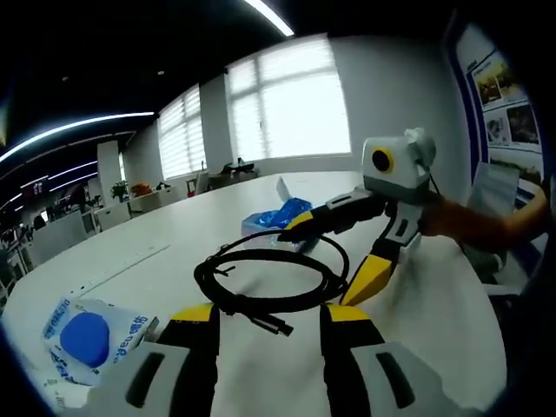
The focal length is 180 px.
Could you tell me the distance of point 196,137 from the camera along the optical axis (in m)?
3.197

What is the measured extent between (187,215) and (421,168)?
27.30 inches

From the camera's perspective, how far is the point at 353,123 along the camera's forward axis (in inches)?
72.12

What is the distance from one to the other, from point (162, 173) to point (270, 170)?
3.207m

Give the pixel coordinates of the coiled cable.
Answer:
(271, 280)

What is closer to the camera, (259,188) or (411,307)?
(411,307)

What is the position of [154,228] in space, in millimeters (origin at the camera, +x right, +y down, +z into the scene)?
(-412, 29, 531)

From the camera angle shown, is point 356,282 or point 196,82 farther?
point 196,82

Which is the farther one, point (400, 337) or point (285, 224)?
point (285, 224)

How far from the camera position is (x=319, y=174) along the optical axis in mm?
1402

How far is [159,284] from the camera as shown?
0.233 m

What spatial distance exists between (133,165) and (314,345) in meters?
6.555

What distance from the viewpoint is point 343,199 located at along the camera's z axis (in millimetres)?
226

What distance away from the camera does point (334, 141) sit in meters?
2.041

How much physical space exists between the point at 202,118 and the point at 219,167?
42.21 inches

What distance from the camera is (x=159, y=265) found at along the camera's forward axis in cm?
29.0

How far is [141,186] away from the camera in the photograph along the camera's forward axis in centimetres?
295.5

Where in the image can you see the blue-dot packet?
[89, 339]

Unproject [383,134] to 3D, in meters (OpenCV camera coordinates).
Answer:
(1.247, -0.982, 1.689)
